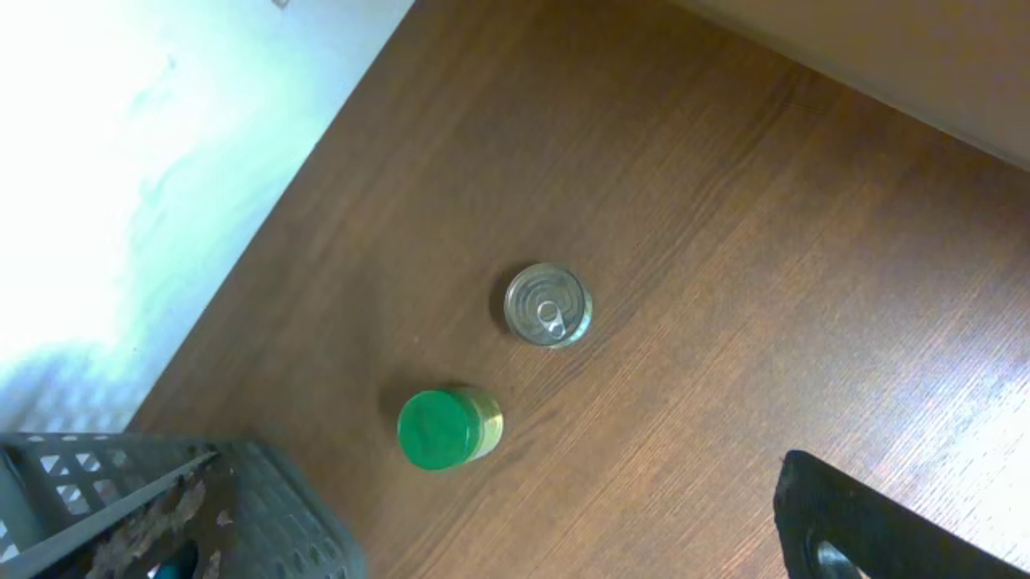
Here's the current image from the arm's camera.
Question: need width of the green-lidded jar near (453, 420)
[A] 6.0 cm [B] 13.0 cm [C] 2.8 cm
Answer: A

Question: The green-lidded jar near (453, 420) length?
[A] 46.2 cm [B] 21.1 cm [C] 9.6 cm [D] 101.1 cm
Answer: C

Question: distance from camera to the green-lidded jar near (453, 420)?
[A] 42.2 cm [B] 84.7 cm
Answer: A

